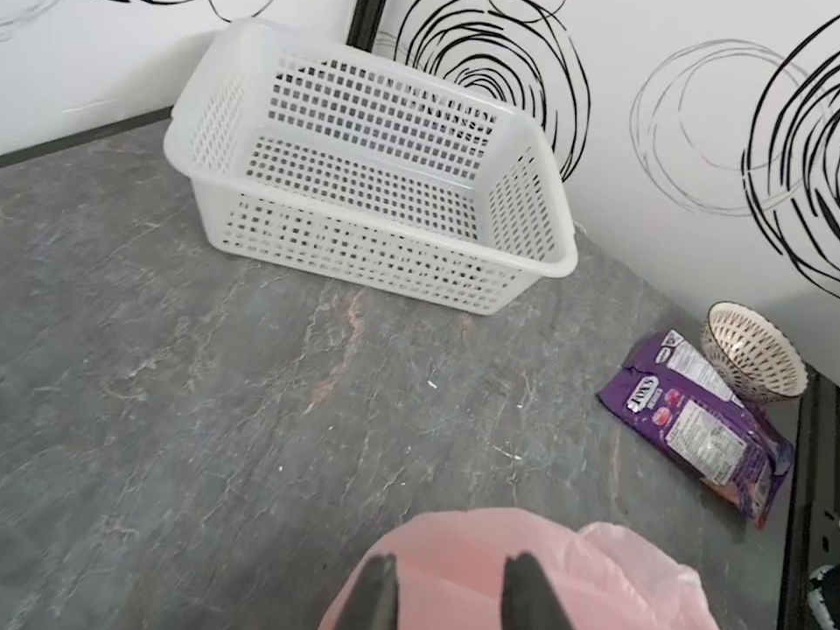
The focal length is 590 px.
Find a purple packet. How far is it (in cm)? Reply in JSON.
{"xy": [667, 392], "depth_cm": 56.2}
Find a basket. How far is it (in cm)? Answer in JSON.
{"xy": [363, 173], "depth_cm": 67.1}
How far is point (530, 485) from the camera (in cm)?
46.9
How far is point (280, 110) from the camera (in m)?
0.649
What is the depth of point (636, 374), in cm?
58.4
